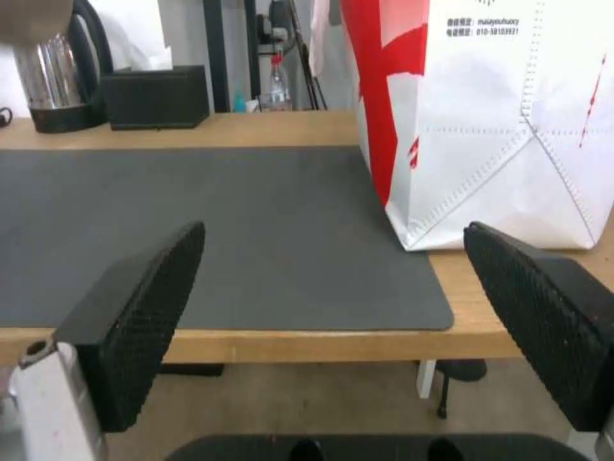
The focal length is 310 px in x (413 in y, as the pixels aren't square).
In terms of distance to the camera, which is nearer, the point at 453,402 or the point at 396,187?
the point at 396,187

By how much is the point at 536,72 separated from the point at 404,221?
13.9cm

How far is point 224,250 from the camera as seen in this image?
32.1 centimetres

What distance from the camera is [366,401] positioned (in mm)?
1210

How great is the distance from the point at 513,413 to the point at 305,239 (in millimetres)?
1282

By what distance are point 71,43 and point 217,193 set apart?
0.55 meters

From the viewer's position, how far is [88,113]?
2.402ft

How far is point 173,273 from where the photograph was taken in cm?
9.7

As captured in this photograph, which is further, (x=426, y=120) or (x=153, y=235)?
(x=153, y=235)

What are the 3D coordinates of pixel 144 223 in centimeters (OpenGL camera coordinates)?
(-19.5, 0.3, -37.3)

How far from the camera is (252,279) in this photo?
0.920ft

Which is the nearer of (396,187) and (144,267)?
(144,267)

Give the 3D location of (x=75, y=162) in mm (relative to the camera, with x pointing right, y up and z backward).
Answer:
(-410, 86, -549)

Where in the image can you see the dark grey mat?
(211,231)

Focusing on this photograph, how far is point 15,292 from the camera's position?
0.27 m

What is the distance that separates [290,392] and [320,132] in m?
0.85

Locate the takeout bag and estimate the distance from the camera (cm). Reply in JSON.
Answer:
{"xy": [505, 128], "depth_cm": 26.5}

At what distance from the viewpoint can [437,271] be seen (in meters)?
0.28

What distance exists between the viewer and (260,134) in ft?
2.21
